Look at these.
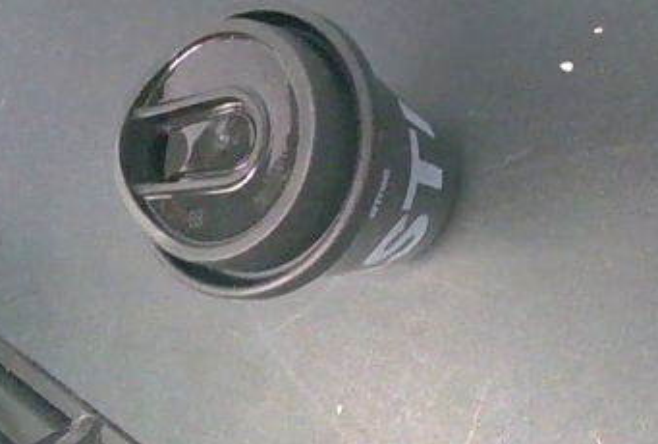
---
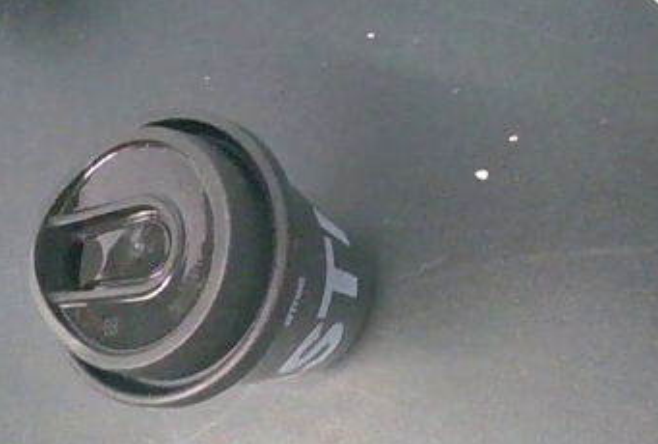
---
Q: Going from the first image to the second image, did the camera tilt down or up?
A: up
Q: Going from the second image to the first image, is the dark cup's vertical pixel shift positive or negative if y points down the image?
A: negative
